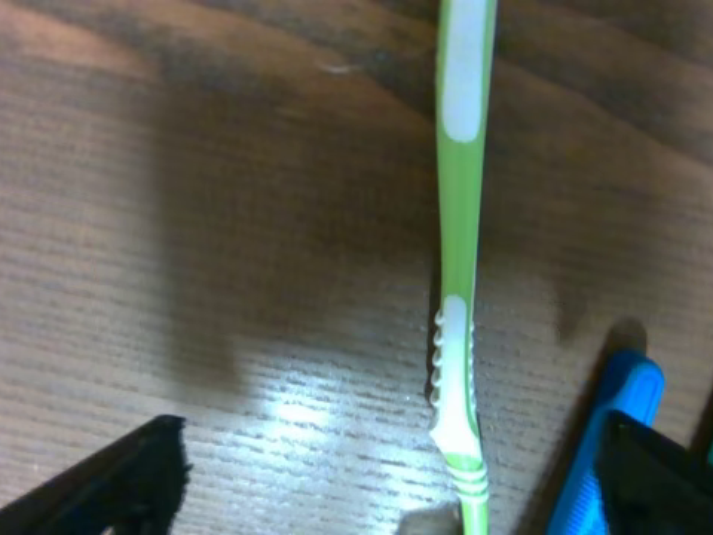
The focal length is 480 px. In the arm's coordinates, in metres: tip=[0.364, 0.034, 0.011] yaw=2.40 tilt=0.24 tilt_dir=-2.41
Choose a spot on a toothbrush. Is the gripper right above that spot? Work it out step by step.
Toothbrush: pixel (467, 27)
Where the gripper would land: (373, 389)
Gap right in the picture ~ 0.018 m
Gap up in the picture ~ 0.079 m
Picture right, in the arm's axes = (cos(yaw), sin(yaw)) = (cos(2.40), sin(2.40)) = (-0.737, 0.675)
Picture up, in the arm's axes = (-sin(yaw), cos(yaw)) = (-0.675, -0.737)
Move = gap right * picture right + gap up * picture up = 0.018 * (-0.737, 0.675) + 0.079 * (-0.675, -0.737) = (-0.067, -0.046) m
Goal = tip + move = (0.364, 0.034) + (-0.067, -0.046) = (0.297, -0.012) m
Length of the move = sqrt((-0.067)**2 + (-0.046)**2) = 0.081 m
Lined up (within 0.02 m)? 0.081 >= 0.02, so no
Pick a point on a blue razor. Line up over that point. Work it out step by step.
Blue razor: pixel (632, 381)
Where the gripper would land: (373, 389)
Gap right in the picture ~ 0.058 m
Gap up in the picture ~ 0.007 m
Picture right, in the arm's axes = (cos(yaw), sin(yaw)) = (cos(2.40), sin(2.40)) = (-0.737, 0.675)
Picture up, in the arm's axes = (-sin(yaw), cos(yaw)) = (-0.675, -0.737)
Move = gap right * picture right + gap up * picture up = 0.058 * (-0.737, 0.675) + 0.007 * (-0.675, -0.737) = (-0.047, 0.034) m
Goal = tip + move = (0.364, 0.034) + (-0.047, 0.034) = (0.317, 0.068) m
Length of the move = sqrt((-0.047)**2 + 0.034**2) = 0.058 m
Already lined up (within 0.02 m)? 0.058 >= 0.02, so no
